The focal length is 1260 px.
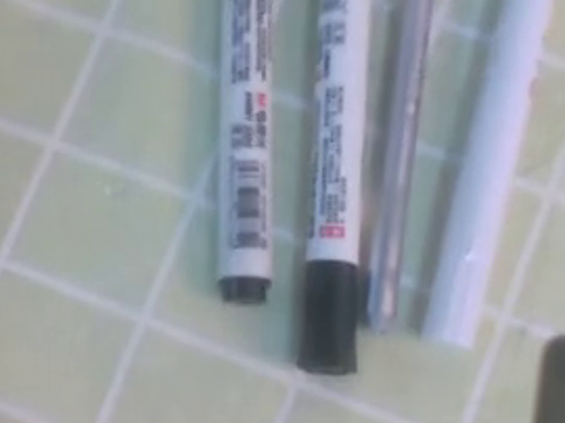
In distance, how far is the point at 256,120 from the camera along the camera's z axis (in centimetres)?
37.5

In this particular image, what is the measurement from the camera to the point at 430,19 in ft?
1.275

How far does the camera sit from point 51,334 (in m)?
0.368

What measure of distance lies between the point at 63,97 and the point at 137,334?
0.078 meters

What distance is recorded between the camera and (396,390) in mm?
366

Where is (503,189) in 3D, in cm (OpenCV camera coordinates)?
(6.3, -0.6, 37.3)

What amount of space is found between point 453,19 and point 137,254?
120 mm

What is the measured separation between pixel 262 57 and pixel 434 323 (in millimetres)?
94

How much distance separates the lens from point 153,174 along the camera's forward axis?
38.0 cm

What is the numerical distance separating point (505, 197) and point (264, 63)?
8.0 centimetres

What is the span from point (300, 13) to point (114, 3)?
0.191 ft

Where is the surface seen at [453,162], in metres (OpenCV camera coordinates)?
(0.050, -0.015, 0.382)

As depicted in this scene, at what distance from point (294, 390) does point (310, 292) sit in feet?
0.096

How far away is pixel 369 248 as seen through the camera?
0.373 metres

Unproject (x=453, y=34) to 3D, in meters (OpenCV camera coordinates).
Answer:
(0.051, -0.054, 0.392)

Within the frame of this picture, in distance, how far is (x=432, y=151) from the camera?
0.383m

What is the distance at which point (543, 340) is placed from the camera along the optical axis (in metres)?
0.370

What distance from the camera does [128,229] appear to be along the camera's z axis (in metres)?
0.376
